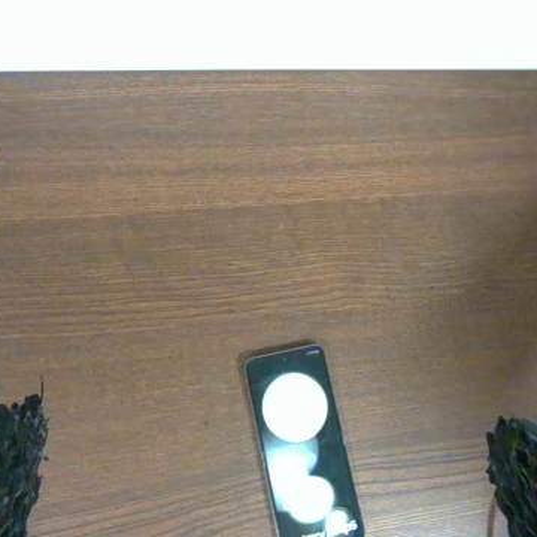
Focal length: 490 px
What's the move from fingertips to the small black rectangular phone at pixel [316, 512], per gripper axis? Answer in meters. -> 0.034m right, 0.284m down and 0.199m forward to reach the small black rectangular phone.
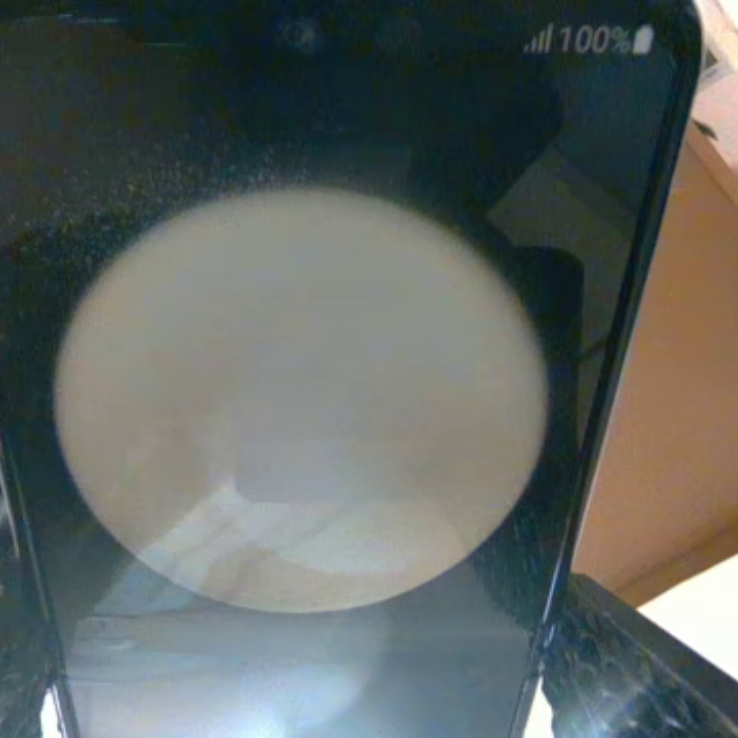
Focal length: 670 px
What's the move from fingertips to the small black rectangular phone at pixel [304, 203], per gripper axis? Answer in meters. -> 0.001m right, 0.057m up and 0.001m back to reach the small black rectangular phone.
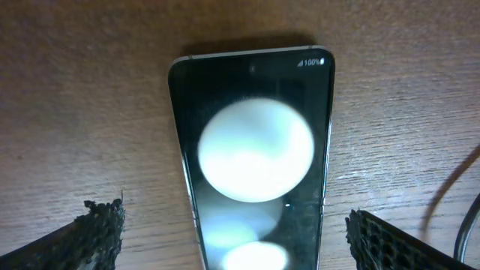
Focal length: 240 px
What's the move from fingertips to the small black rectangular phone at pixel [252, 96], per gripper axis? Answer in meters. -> 0.006m right, 0.040m up and 0.035m forward to reach the small black rectangular phone.
